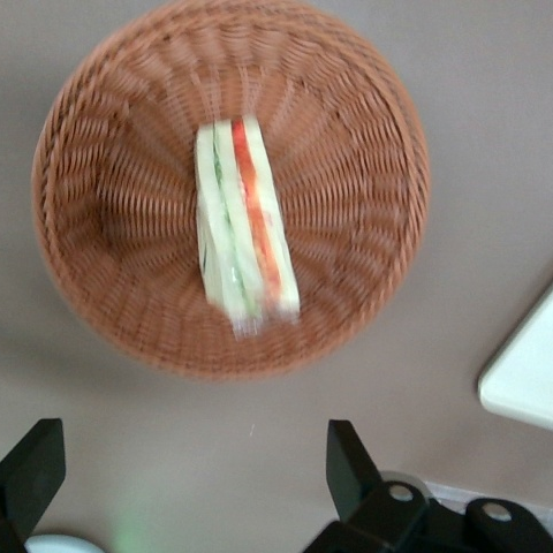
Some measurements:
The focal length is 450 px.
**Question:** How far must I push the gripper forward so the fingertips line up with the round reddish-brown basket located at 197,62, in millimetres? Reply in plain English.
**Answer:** Counting only the direction the gripper points, the round reddish-brown basket located at 197,62 is ahead of the jaw tips by 196 millimetres.

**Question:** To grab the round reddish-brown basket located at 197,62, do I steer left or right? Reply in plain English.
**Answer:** Relative to my fingers, the round reddish-brown basket located at 197,62 is on my left.

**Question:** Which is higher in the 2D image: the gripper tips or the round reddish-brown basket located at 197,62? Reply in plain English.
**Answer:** In the 2D image, the round reddish-brown basket located at 197,62 appears higher than the gripper tips.

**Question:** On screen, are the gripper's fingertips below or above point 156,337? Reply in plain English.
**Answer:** In the image, the gripper's fingertips are below point 156,337.

